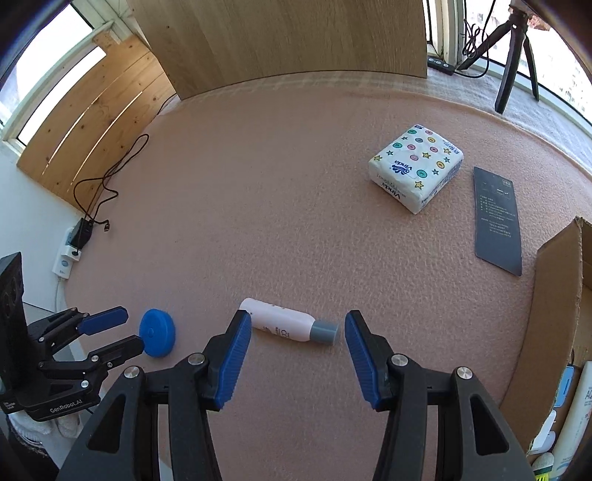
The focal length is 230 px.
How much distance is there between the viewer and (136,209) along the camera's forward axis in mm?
298

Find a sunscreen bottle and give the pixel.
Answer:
[577,418]

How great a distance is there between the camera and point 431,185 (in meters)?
0.14

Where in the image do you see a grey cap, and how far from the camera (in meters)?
[323,332], 0.143 meters

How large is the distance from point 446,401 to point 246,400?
0.15 meters

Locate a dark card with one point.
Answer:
[498, 220]

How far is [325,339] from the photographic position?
142 mm

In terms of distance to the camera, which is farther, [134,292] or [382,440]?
[134,292]

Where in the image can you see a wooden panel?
(289,37)

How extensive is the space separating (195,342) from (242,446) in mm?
104

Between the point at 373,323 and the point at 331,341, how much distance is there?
0.03m

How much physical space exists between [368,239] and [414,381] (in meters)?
0.12

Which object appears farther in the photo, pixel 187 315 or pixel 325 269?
pixel 187 315

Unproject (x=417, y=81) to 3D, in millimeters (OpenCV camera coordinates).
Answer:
(177, -257, 224)

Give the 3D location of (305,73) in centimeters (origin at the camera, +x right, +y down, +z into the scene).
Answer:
(1.4, -31.4, 29.8)

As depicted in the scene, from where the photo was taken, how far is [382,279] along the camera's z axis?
158 millimetres

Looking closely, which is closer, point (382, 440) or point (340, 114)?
point (382, 440)

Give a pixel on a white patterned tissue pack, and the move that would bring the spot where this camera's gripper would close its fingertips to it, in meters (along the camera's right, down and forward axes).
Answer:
(416,167), offset (0.090, -0.105, 0.019)

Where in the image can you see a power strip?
(62,268)

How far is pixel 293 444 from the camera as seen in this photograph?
0.13 metres

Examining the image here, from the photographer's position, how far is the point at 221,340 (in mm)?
89

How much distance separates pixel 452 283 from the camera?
0.14 m

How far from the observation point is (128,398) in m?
0.05
